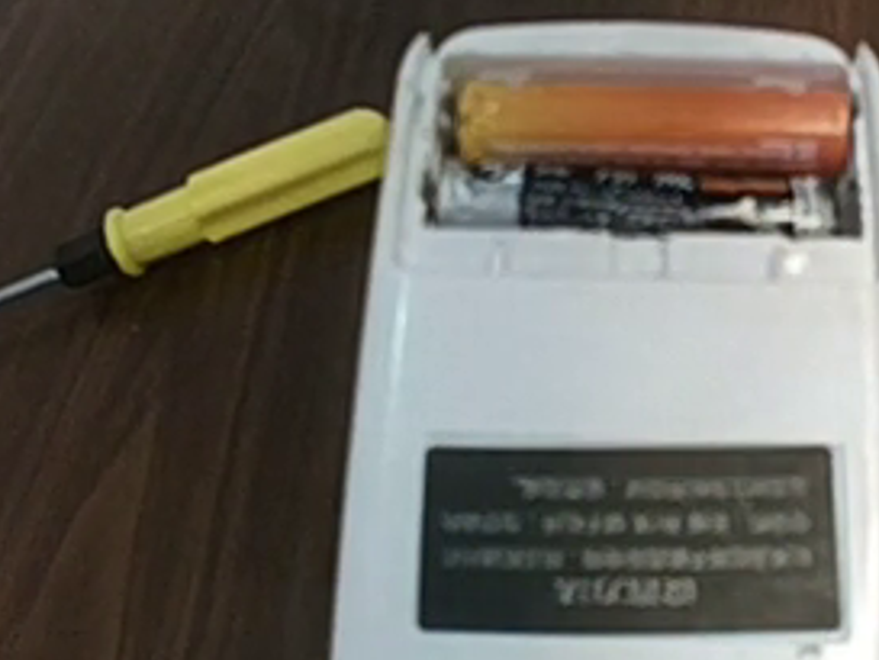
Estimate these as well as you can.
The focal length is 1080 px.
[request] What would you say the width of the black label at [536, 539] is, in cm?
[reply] 1.6 centimetres
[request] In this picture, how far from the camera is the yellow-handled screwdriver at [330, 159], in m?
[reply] 0.269 metres
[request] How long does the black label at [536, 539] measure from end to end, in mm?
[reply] 36 millimetres
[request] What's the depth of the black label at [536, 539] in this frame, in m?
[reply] 0.092 metres
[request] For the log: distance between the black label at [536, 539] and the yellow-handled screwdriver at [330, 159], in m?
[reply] 0.196 metres
